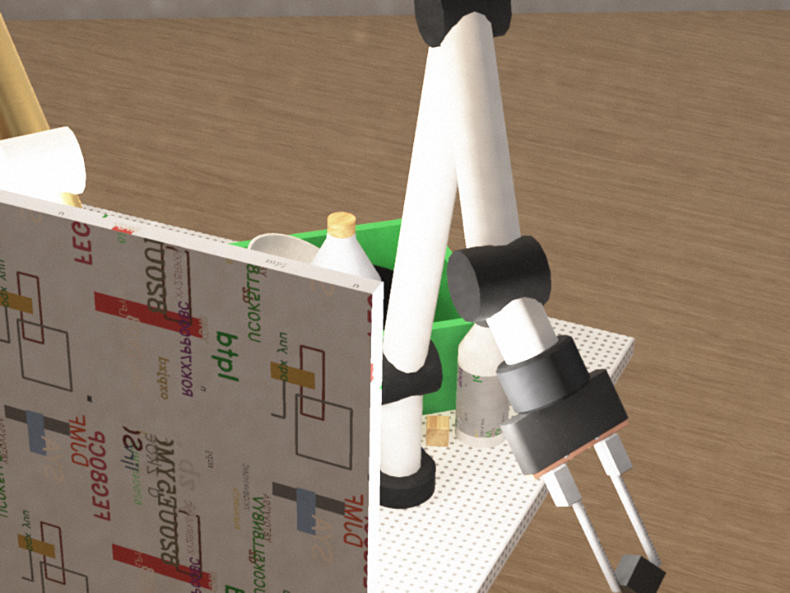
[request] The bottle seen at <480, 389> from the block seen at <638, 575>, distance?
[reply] 0.6 metres
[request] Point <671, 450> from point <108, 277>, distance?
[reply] 2.2 metres
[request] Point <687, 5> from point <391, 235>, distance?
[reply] 3.2 metres
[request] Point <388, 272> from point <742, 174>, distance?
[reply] 2.4 metres
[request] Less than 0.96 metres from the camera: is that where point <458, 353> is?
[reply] no
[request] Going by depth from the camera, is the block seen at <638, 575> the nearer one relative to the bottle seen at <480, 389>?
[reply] yes
